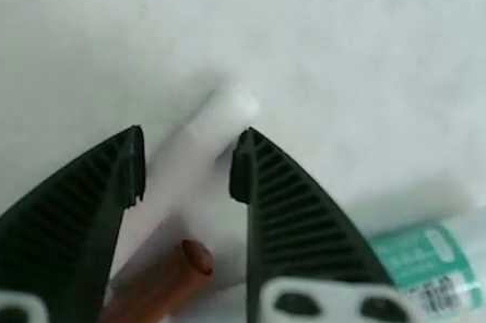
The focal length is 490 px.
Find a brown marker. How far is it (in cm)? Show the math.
Pixel: (157, 291)
Opposite edges: (131, 277), (164, 316)
Size in the image = √((164 − 131)² + (316 − 277)²) = 51 px
Physical size ≈ 1.6 cm
Depth = focal length × physical size / size in the image = 490 × 1.6 / 51 = 15.4 cm
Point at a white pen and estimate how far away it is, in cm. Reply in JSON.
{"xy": [212, 120], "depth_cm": 15.0}
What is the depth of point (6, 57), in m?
0.155
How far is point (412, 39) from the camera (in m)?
0.146
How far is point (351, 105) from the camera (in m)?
0.149
